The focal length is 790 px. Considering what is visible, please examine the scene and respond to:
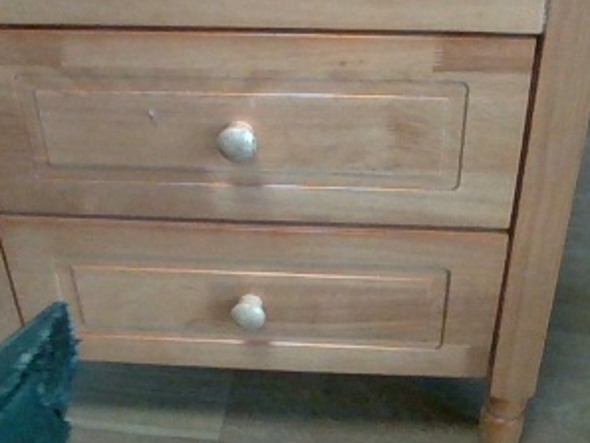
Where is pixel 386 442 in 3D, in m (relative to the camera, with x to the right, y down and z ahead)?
(0.083, 0.198, 0.733)

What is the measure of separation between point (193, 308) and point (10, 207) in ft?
0.51

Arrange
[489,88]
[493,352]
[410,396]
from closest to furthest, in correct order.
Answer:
[489,88]
[493,352]
[410,396]

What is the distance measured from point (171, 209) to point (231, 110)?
0.313 ft

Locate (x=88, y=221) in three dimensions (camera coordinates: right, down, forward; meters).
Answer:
(-0.150, -0.001, 0.581)

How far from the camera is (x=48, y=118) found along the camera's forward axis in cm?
52.9

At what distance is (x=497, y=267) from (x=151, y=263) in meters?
0.26

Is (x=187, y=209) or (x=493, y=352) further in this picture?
(x=493, y=352)

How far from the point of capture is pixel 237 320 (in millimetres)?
615

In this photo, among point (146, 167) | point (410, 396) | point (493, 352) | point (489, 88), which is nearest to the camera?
point (489, 88)

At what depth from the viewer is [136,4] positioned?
1.549ft

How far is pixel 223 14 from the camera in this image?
1.547ft

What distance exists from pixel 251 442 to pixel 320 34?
0.41 meters

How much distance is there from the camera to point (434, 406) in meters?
0.76

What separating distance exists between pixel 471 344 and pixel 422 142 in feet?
0.63

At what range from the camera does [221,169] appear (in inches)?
21.37

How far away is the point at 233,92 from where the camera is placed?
506 mm

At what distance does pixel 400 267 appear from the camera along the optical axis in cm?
58.3

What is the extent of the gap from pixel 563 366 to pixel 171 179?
1.514ft

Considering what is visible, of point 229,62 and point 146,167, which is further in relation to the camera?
point 146,167

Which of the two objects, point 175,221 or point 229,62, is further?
point 175,221

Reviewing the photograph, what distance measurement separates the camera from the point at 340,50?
0.48 metres

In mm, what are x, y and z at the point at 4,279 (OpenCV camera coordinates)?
(-223, 44, 619)
